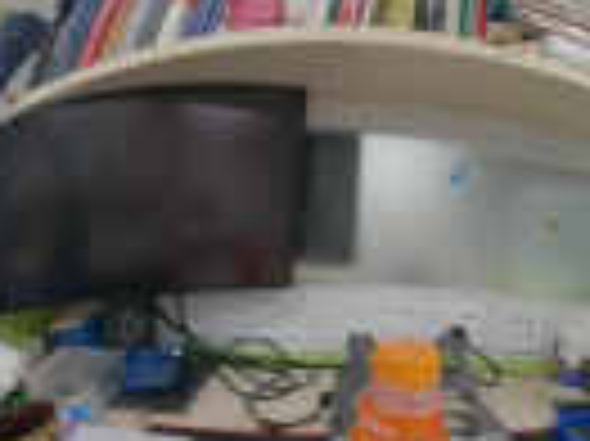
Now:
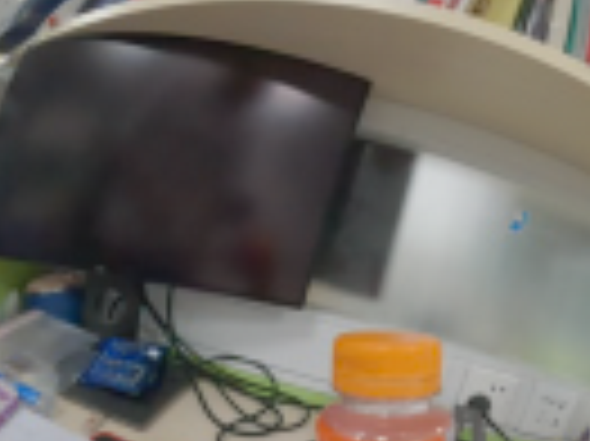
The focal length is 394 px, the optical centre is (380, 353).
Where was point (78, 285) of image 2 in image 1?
[96, 314]
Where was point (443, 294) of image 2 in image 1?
[407, 248]
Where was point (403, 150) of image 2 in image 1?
[347, 136]
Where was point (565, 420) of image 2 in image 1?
[537, 335]
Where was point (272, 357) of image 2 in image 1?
[275, 331]
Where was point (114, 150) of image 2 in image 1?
[105, 195]
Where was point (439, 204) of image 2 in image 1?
[387, 174]
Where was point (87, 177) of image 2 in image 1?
[87, 223]
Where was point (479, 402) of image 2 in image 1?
[457, 333]
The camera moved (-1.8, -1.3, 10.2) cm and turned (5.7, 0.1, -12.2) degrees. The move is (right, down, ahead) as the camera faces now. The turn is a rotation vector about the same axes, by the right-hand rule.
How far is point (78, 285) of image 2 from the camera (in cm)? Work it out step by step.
Same point in image 1: (96, 314)
Lens distortion: too large to triangulate
Depth by eye ≈ 47.0 cm
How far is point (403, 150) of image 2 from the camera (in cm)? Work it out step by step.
Same point in image 1: (347, 136)
Lens distortion: too large to triangulate
Depth by eye ≈ 50.6 cm
